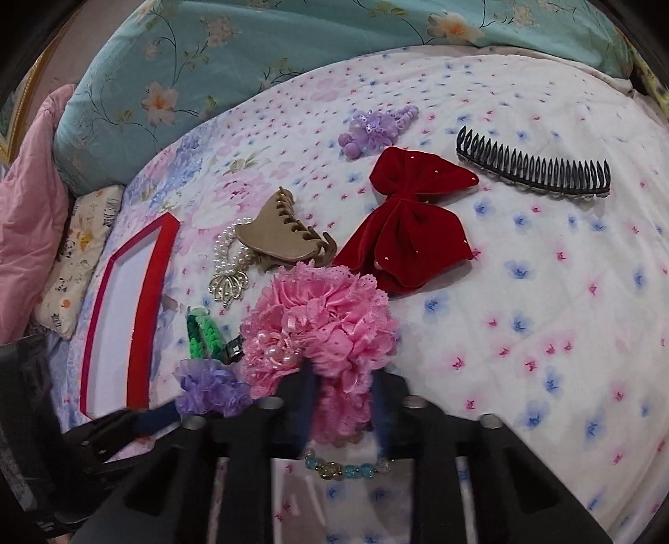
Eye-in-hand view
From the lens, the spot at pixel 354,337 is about 10.6 cm away.
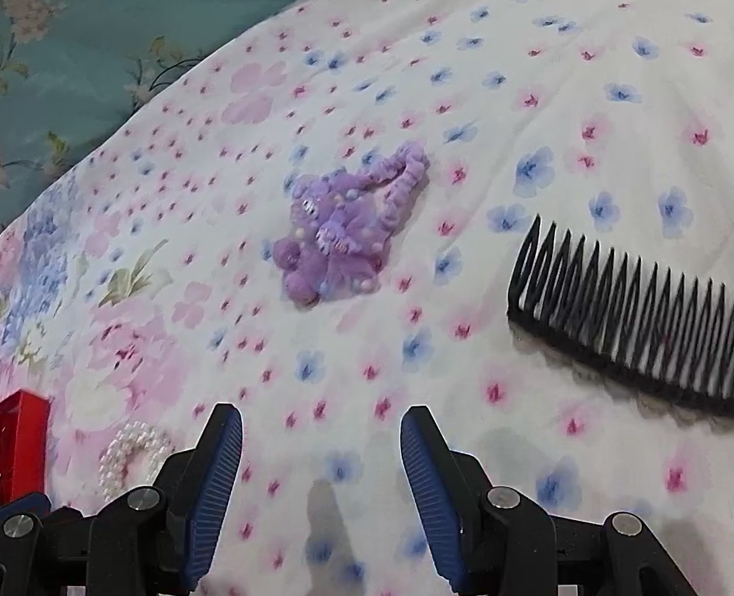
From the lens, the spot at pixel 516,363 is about 14.2 cm away.
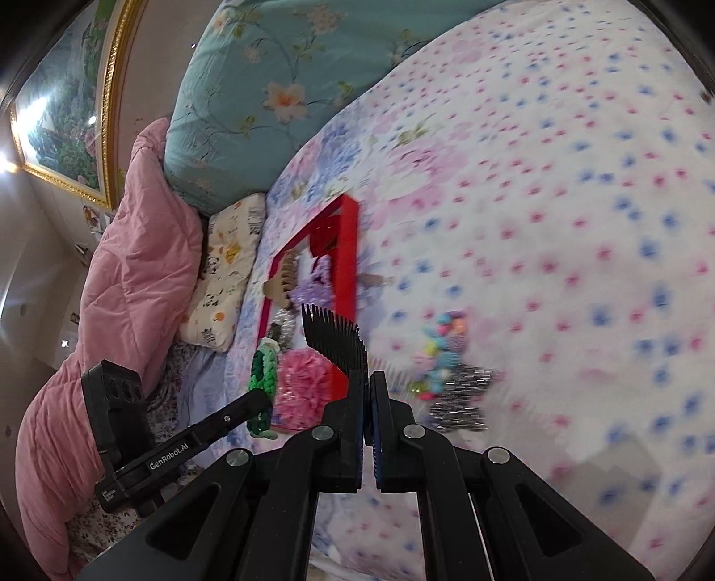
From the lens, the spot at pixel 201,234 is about 73.3 cm away.
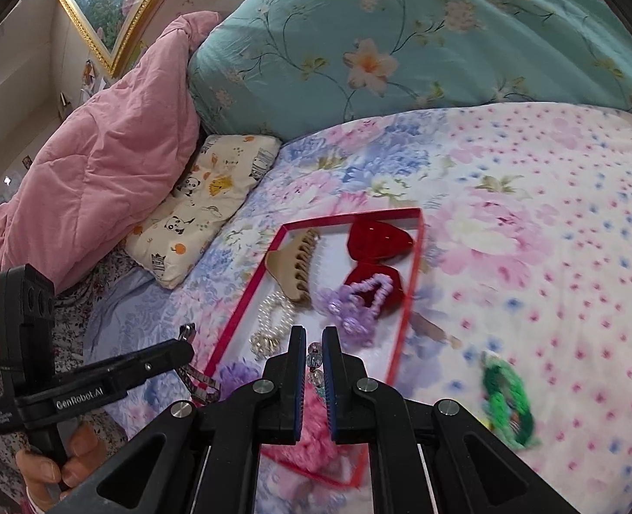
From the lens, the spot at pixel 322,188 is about 46.0 cm away.
